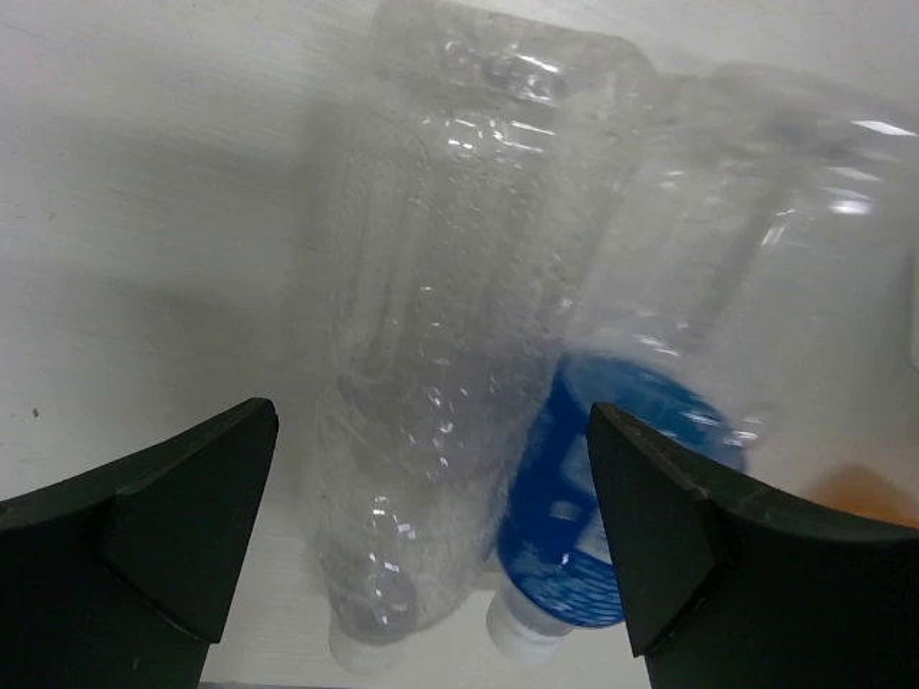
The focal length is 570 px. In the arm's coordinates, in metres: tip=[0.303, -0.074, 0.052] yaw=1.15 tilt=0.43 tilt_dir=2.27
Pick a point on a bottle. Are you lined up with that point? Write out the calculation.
Bottle: at (493, 157)
Going straight down, the gripper lands at: (409, 344)
Error right in the picture ≈ 0.025 m
Error up in the picture ≈ 0.058 m
Picture right, in the arm's axes = (cos(yaw), sin(yaw)) = (cos(1.15), sin(1.15)) = (0.408, 0.913)
Picture up, in the arm's axes = (-sin(yaw), cos(yaw)) = (-0.913, 0.408)
Move = error right × picture right + error up × picture up = 0.025 × (0.408, 0.913) + 0.058 × (-0.913, 0.408) = (-0.043, 0.046) m
New position = tip + move = (0.303, -0.074) + (-0.043, 0.046) = (0.260, -0.028) m
Distance to move = √((-0.043)² + 0.046²) = 0.063 m
Lined up (within 0.02 m)? 0.063 ≥ 0.02, so no
